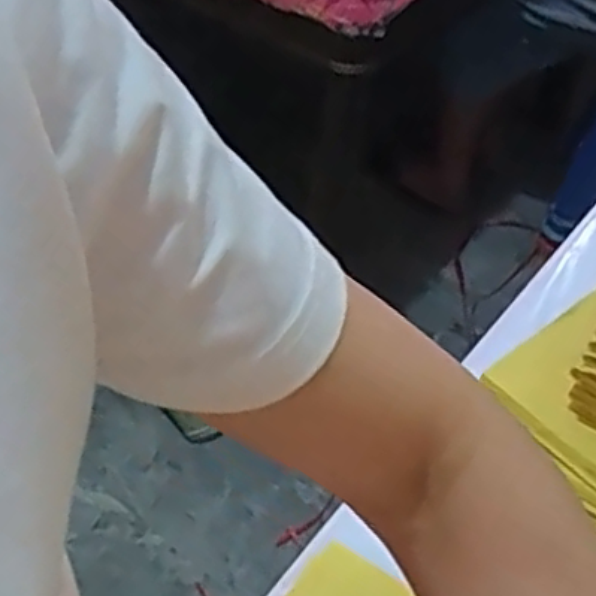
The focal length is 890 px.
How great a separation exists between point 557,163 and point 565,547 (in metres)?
1.789

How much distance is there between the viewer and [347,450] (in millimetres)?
287

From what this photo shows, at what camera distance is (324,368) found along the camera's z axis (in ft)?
0.883

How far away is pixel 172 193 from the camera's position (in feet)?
0.728

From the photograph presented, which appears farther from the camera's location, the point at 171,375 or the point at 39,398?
the point at 171,375

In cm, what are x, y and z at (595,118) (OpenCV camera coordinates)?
(58.9, -35.7, 179.0)

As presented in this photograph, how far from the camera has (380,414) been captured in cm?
28.3

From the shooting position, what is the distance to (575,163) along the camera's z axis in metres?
1.938

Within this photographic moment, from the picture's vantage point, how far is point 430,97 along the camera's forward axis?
212.4cm

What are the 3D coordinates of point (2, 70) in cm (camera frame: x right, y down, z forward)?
(-6.1, -4.7, 17.9)

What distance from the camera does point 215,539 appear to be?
58.38 inches

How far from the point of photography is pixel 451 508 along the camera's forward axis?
301 millimetres

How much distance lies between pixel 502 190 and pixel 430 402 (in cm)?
196.8

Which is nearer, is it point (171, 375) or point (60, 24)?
point (60, 24)

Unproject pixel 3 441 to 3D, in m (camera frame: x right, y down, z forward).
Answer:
(-0.066, 0.032, 0.197)

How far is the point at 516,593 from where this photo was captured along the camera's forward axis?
0.296 meters

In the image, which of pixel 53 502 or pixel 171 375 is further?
pixel 171 375

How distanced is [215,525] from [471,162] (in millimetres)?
1144

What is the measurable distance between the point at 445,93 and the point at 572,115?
346mm

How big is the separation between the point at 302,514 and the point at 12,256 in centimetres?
137.8

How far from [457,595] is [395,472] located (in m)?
0.050
